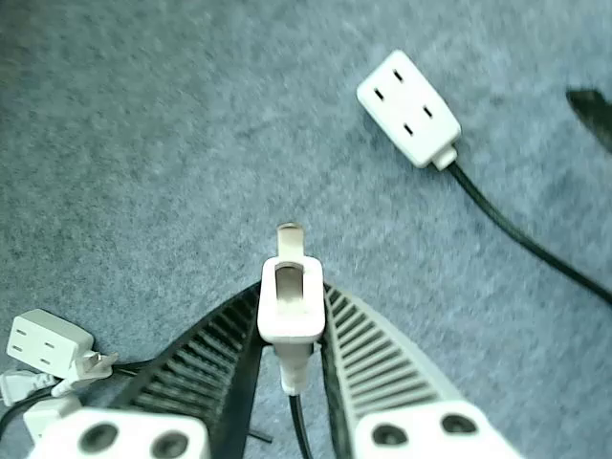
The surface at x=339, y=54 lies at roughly 22.9 centimeters from the camera.
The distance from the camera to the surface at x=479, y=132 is 22.2 centimeters.
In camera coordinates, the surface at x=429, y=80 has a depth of 22.2 centimeters.
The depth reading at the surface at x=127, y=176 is 26.6 centimeters.
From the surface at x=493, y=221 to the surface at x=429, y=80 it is 8.0 centimeters.
